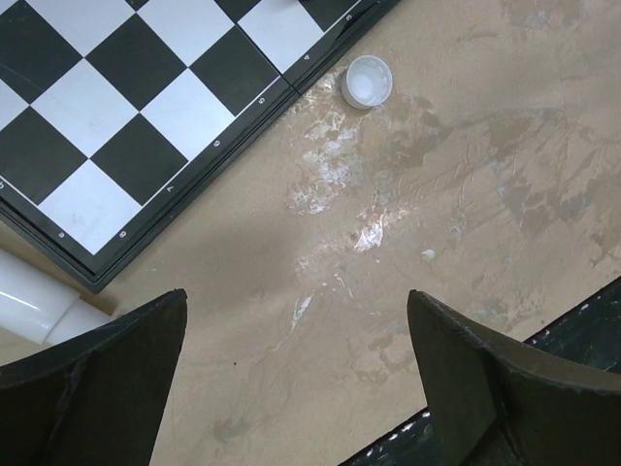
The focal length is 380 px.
Someone directly in front of the camera, looking back at it, wants to face the long white tube. Should they turn left or right? Answer: Right.
If the camera were level and pointing due north, would the long white tube be toward the west or east? Answer: West.
